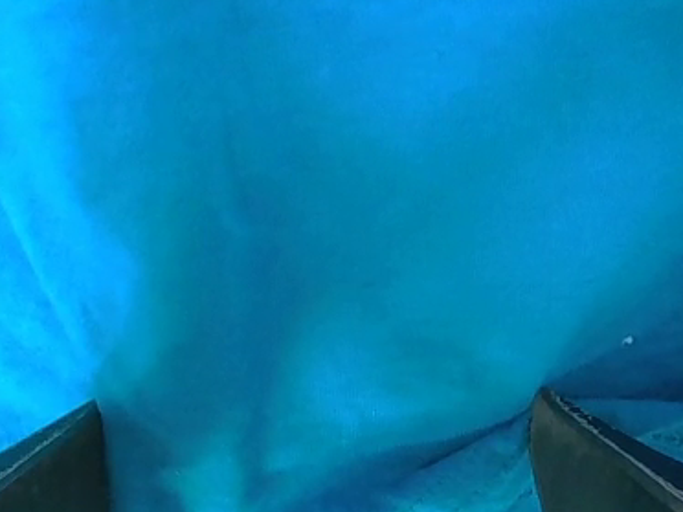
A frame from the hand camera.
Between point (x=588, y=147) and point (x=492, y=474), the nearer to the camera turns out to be point (x=588, y=147).
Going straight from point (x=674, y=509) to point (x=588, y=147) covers 52 millimetres.
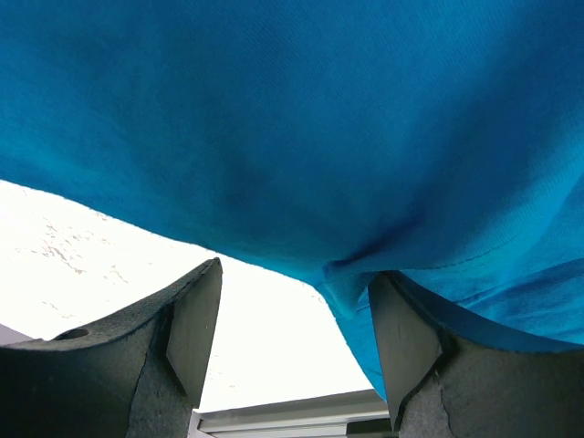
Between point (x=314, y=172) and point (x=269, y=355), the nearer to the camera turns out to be point (x=314, y=172).
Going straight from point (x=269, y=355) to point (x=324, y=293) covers 109 millimetres.
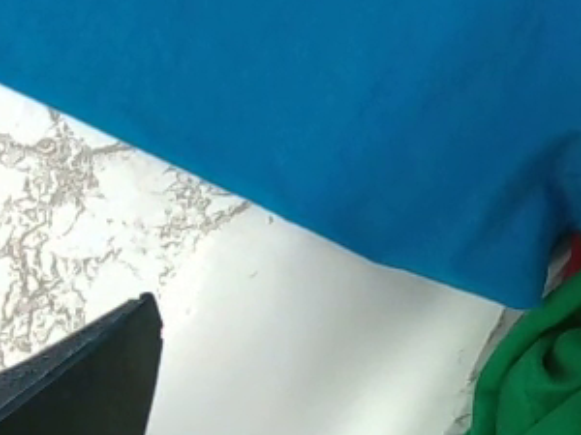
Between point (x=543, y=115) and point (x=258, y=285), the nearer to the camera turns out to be point (x=543, y=115).
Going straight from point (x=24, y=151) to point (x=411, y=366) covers 133 millimetres.
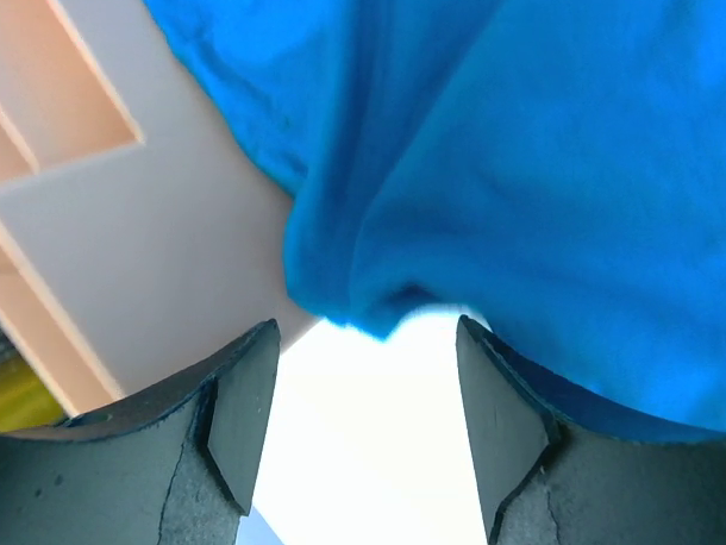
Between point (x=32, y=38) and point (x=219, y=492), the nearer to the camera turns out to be point (x=219, y=492).
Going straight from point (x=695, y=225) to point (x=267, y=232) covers 125 millimetres.
